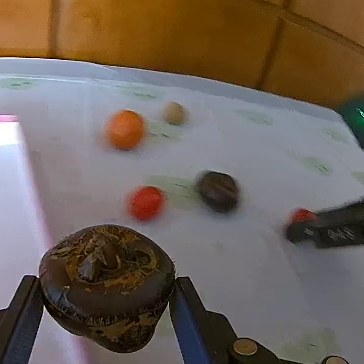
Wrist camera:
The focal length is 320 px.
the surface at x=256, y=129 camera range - 0.447 meters
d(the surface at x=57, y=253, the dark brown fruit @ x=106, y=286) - 0.022 meters
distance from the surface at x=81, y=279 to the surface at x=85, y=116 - 0.278 meters
